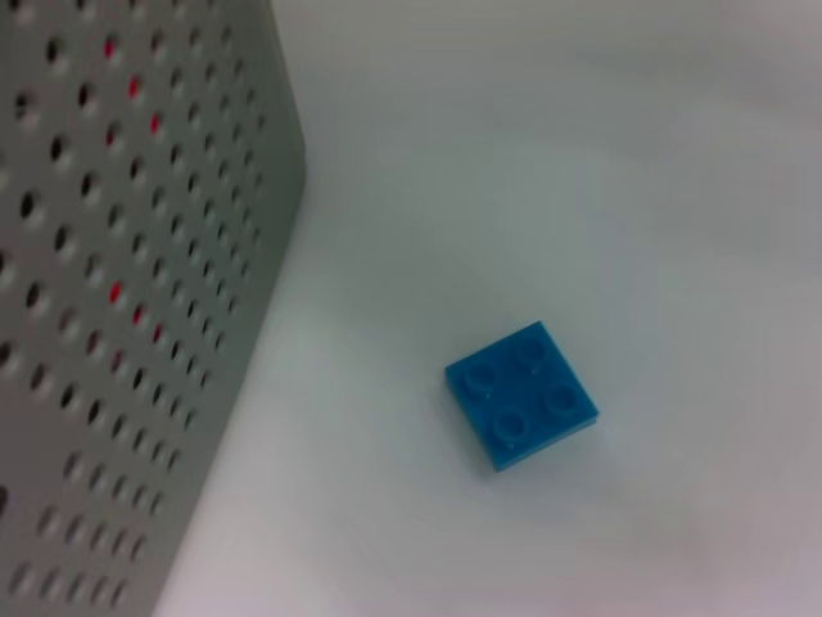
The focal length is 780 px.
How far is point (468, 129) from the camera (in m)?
0.265
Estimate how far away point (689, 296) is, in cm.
23.6
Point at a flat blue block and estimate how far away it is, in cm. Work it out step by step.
Location: (523, 395)
Opposite edges: (494, 343), (546, 445)
Size in pixels = √((546 − 494)² + (445 − 343)²) = 114 px
Real size ≈ 3.2 cm
Depth = focal length × real size ÷ size in pixels = 780 × 3.2 ÷ 114 = 21.9 cm
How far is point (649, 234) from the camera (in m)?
0.245
